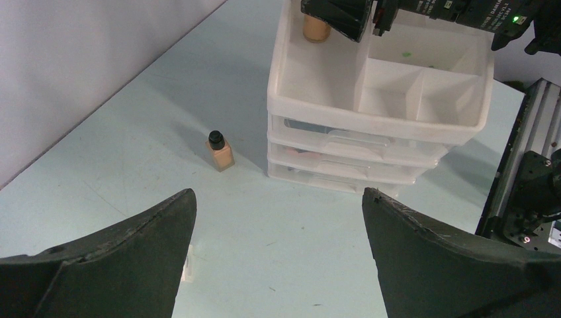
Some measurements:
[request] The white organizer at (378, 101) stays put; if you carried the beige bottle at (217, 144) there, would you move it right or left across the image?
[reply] right
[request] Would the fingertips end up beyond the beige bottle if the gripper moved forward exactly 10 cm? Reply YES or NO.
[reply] NO
